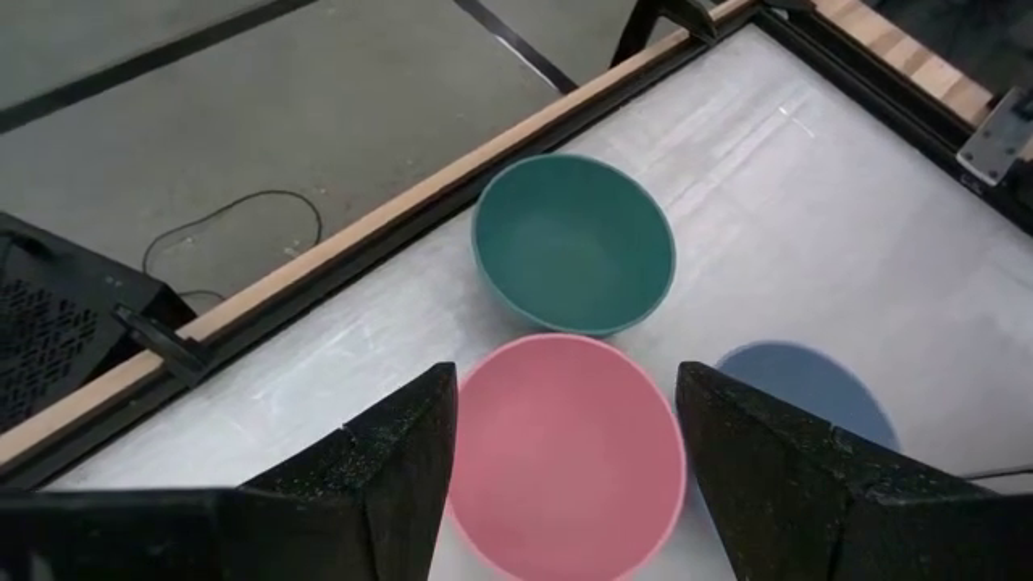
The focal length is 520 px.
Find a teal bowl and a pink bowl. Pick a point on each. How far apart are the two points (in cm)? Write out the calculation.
Teal bowl: pixel (572, 231), depth ≈ 43.8 cm
Pink bowl: pixel (568, 470), depth ≈ 36.4 cm
Difference in the image plane ≈ 17.6 cm
Depth difference = 43.8 − 36.4 = 7.4 cm
Total distance = √(difference in the image plane² + depth difference²) = √(17.6² + 7.4²) = 19.1 cm
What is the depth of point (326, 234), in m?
1.199
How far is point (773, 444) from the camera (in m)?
0.072
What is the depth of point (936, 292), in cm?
51.8
